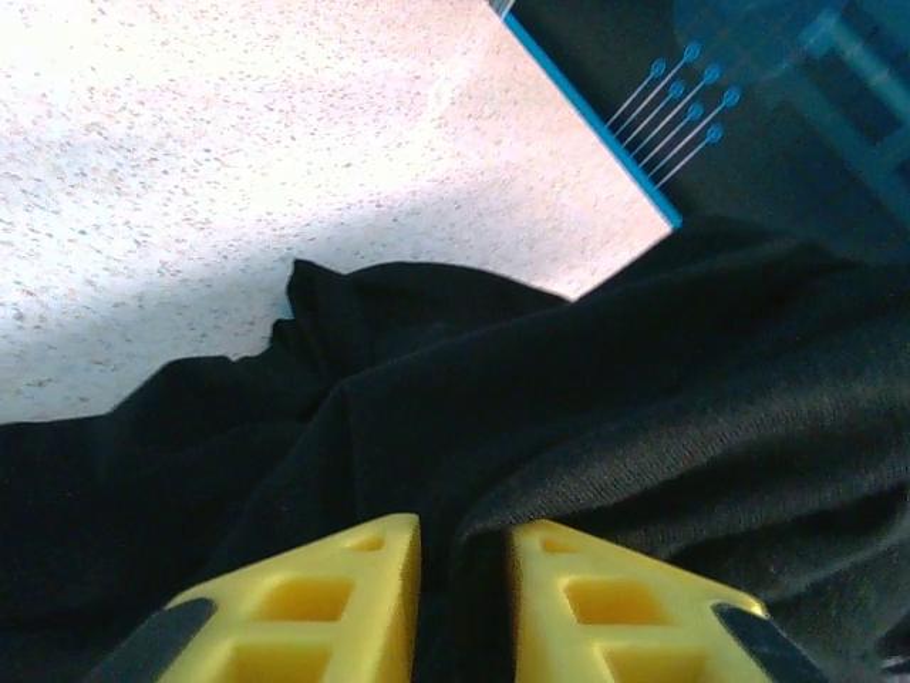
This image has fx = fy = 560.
Question: How much do I need to move up or down, in my own frame, to center the gripper on the black cloth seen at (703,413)?
Answer: Just 2.5 cm up.

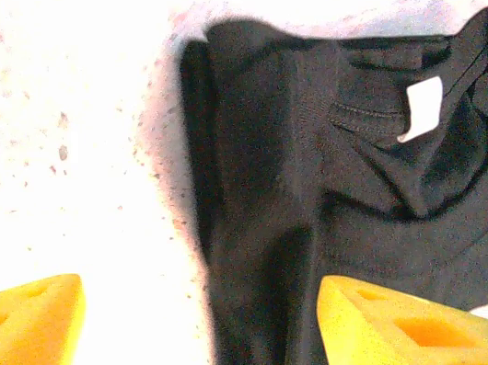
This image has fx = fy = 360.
Question: How much do I need to move up or down, in my own frame, to center the gripper on the black cloth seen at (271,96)?
Answer: Just 3.3 cm up.

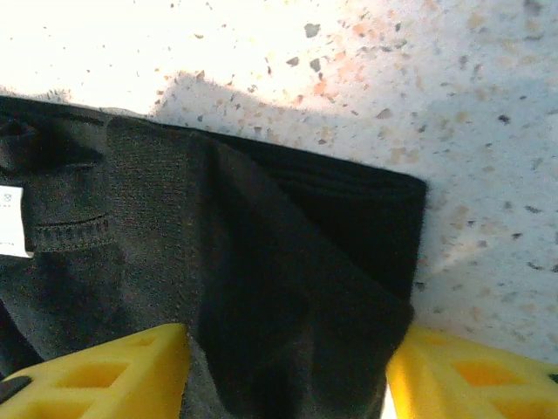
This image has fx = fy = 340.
Question: How much do I need to move up or down, in my own frame, to center the gripper on the black fabric seen at (275,249)?
Answer: Just 2.2 cm up.

